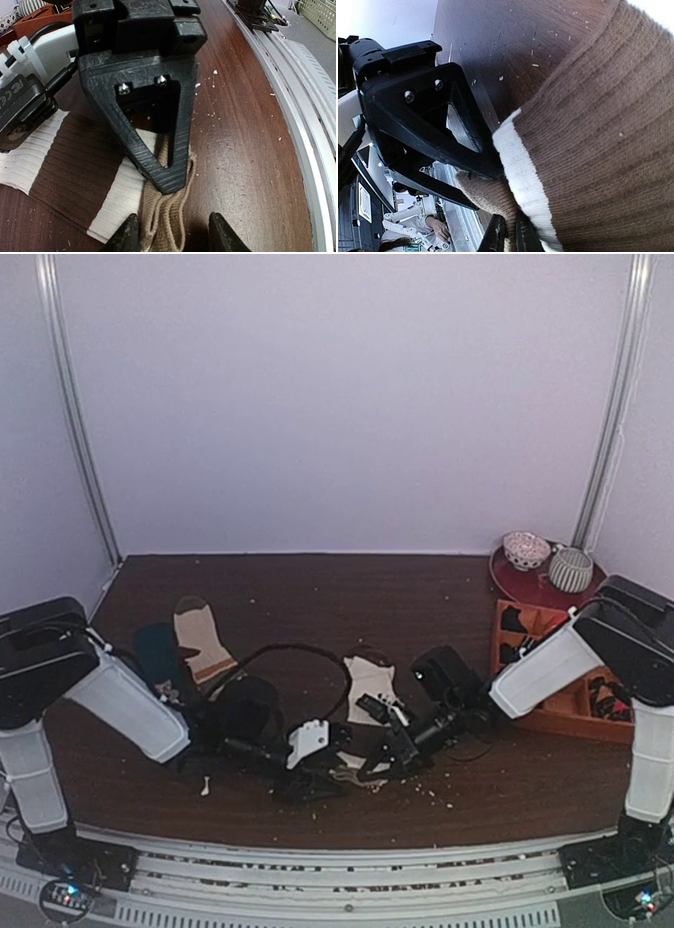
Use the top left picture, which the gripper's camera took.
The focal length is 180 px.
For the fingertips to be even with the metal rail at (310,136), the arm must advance 6.5 cm.
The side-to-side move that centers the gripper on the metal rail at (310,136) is 13.6 cm to the right.
